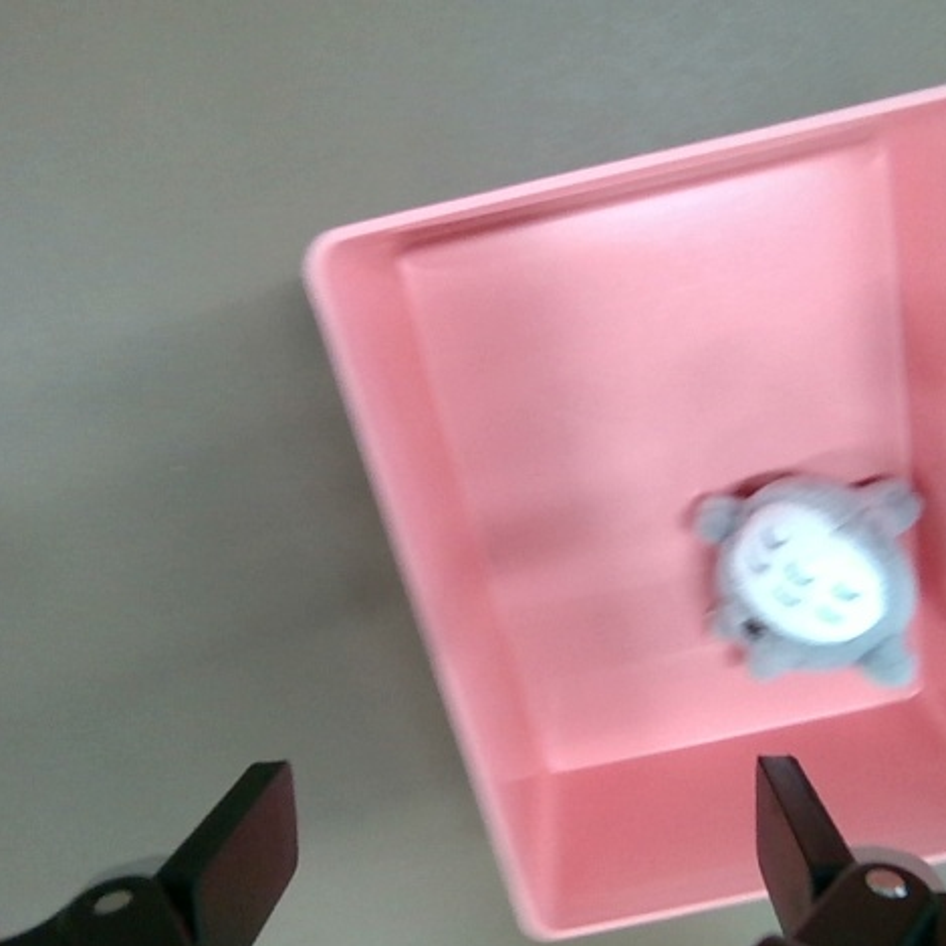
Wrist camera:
For the fingers to line up with the grey plush toy located at column 817, row 585, the hand should shift 11.5 centimeters to the right.
In the tool frame, the up-or-down offset from the tool line to the pink rectangular plastic bin located at column 575, row 353 is 9.8 centimeters up.
Along the gripper's pointing direction, the grey plush toy located at column 817, row 585 lies ahead of the fingertips by 16.9 centimeters.
